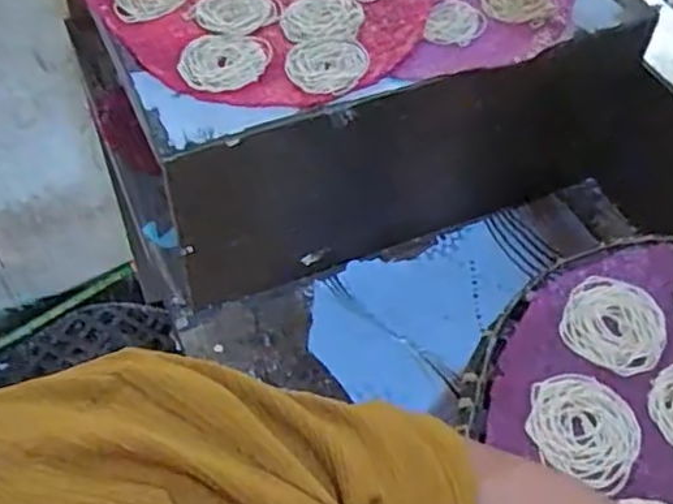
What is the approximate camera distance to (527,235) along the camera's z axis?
911mm

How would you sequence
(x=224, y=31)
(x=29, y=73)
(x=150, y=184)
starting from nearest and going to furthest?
(x=224, y=31) < (x=150, y=184) < (x=29, y=73)

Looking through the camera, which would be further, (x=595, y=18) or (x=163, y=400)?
(x=595, y=18)

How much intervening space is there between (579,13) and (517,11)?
67 millimetres

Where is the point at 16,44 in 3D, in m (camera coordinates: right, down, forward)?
(-0.518, -0.335, 1.213)

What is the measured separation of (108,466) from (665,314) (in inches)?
18.87

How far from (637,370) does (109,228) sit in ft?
4.116

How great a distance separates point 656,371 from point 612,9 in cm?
42.5

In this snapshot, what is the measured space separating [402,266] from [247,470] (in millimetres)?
620

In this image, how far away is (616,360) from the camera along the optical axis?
0.553m

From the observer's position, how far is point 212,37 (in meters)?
0.715

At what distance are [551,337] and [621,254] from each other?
10.6 centimetres

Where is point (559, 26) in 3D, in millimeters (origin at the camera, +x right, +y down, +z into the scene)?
(224, -227, 763)

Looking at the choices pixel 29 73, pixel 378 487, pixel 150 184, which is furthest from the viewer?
pixel 29 73

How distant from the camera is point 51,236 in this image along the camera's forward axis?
156.9 cm

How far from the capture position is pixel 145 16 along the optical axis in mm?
741

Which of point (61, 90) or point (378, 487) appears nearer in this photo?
point (378, 487)

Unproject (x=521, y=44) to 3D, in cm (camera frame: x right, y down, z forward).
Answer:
(17.9, -20.1, 73.5)

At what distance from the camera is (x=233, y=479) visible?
254mm

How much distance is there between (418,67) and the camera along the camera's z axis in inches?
28.13

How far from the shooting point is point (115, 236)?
5.258 feet

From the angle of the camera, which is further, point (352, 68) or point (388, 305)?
point (388, 305)

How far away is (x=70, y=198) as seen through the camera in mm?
1487
